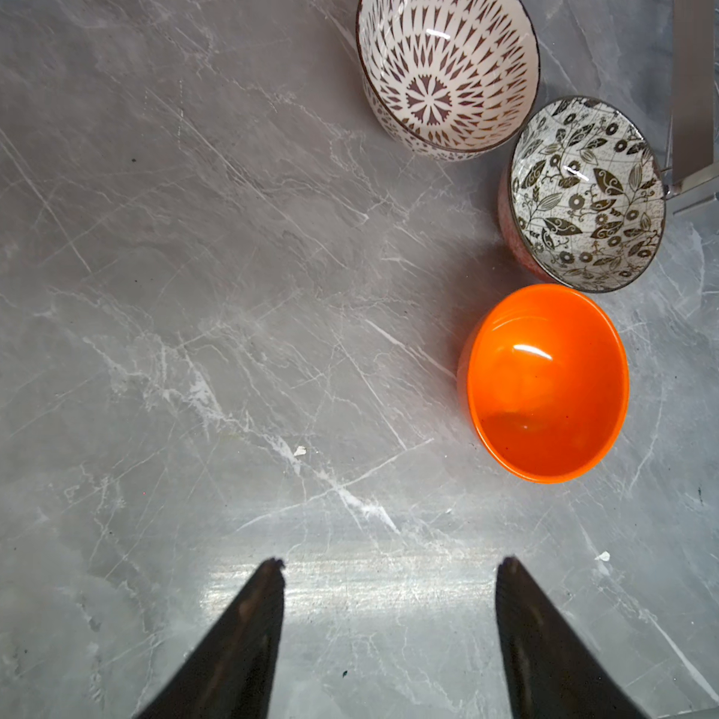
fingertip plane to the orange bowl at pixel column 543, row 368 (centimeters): 18.3
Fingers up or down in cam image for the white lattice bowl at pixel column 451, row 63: up
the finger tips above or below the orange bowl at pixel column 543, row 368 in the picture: below
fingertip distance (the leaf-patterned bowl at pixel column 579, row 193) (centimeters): 29.8
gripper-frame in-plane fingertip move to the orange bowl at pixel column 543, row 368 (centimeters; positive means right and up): (10.5, -4.7)
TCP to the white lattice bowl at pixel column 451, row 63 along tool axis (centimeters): 26.7
